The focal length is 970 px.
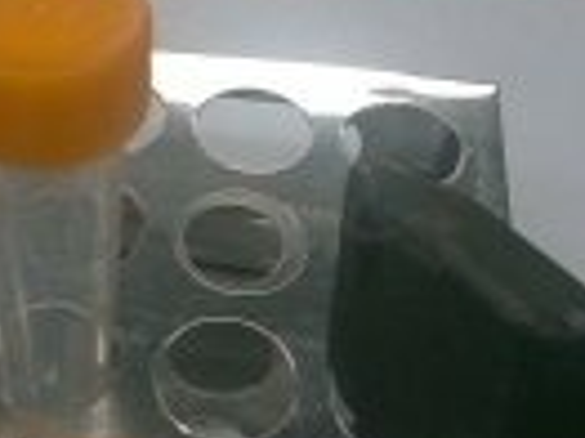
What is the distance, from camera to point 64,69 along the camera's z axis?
0.086 m

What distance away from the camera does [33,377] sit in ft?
0.390

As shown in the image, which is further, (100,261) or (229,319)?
(229,319)

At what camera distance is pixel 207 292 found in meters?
0.141

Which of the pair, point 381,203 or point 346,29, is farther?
point 346,29

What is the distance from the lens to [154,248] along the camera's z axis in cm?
14.4

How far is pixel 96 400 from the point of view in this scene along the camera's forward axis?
0.127 m

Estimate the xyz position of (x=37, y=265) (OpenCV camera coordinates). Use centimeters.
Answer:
(-2.8, 0.5, 10.4)

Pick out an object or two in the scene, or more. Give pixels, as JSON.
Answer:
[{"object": "orange-capped clear plastic tube", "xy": [46, 167]}]

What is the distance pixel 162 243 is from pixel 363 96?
0.152ft

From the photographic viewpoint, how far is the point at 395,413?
9.5cm

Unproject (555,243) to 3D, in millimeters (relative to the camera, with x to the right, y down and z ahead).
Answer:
(61, 6, 257)

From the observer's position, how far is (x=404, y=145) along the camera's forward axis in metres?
0.166

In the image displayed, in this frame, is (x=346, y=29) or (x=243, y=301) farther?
(x=346, y=29)

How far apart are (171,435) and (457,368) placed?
5.3 centimetres

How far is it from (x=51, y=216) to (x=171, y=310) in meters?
0.042

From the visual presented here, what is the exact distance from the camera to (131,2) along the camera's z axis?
0.092 meters

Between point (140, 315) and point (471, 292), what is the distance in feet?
0.209
